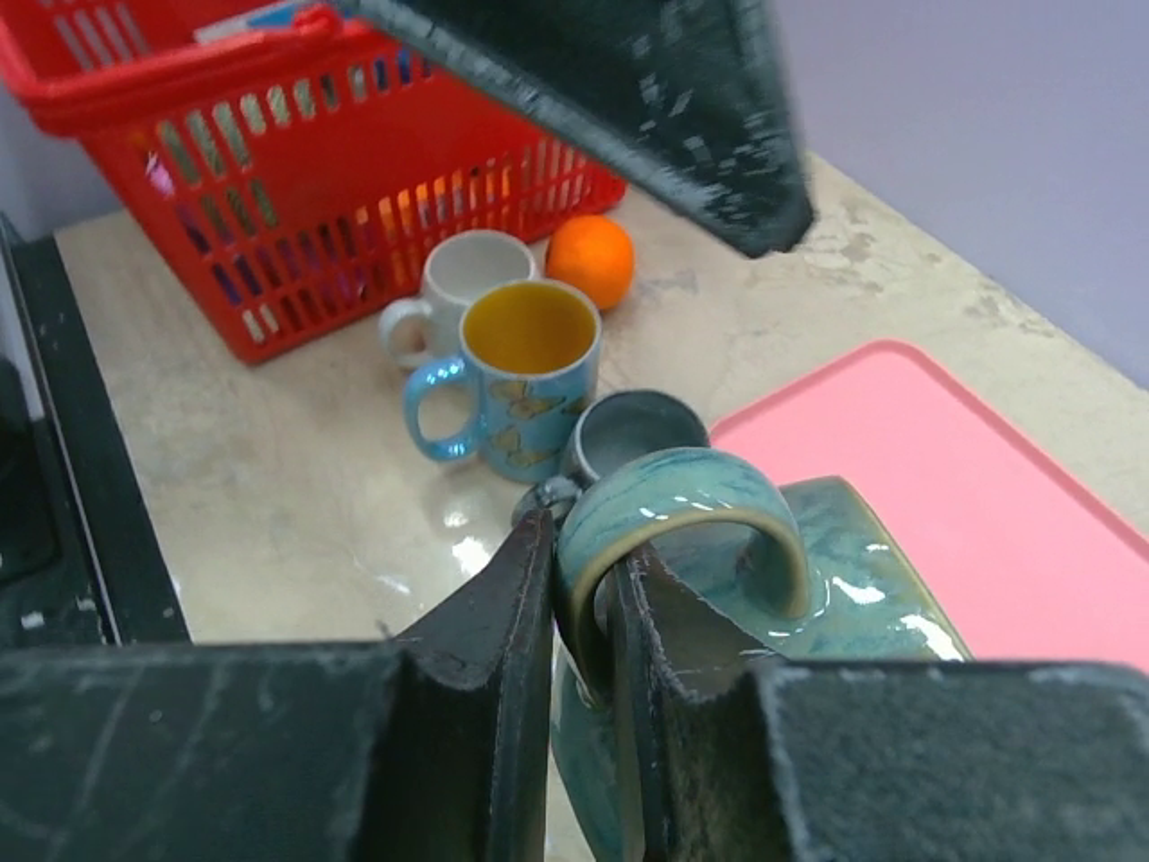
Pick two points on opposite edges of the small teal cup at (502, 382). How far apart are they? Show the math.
Physical size ≈ 12.9 cm
Endpoints: (467, 454), (554, 281)
Apparent size = sqrt((554 - 467)^2 + (454 - 281)^2) = 194 px
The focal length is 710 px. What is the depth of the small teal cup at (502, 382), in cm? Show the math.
Distance = focal length * physical size / apparent size = 710 * 12.9 / 194 = 47.2 cm
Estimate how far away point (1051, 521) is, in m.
0.488
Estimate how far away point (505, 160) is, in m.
0.546
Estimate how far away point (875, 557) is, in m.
0.133
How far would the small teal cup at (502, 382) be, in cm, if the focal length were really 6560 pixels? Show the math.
Distance = focal length * physical size / apparent size = 6560 * 12.9 / 194 = 436.2 cm
